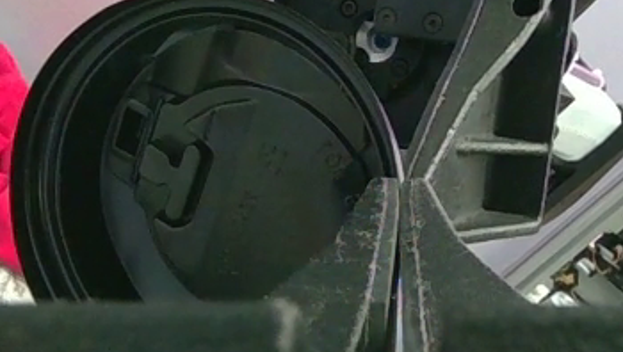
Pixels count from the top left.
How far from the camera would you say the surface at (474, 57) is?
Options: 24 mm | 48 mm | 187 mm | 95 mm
187 mm
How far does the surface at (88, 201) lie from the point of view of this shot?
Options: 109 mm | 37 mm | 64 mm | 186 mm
186 mm
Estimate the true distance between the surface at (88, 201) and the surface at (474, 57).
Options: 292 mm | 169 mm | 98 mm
98 mm
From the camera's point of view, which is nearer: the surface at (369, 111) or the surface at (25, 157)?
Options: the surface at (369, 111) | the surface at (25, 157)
the surface at (369, 111)
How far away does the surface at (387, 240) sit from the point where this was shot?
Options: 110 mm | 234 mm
110 mm
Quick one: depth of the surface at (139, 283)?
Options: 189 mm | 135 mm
189 mm
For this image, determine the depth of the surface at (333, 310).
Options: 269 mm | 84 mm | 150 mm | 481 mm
84 mm
